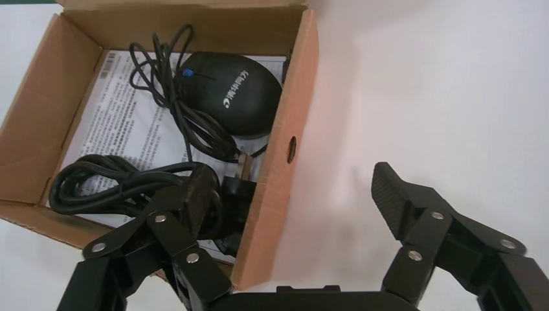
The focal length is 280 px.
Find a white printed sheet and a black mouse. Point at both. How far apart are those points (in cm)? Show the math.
White printed sheet: at (116, 98), depth ≈ 27.5 cm
Black mouse: at (236, 94), depth ≈ 19.9 cm
Difference across the image ≈ 13.0 cm
Depth difference = 27.5 − 19.9 = 7.6 cm
Total distance = √(difference across the image² + depth difference²) = √(13.0² + 7.6²) = 15.1 cm
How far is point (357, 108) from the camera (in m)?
0.21
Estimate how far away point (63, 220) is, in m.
0.23
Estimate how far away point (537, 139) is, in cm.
17.2
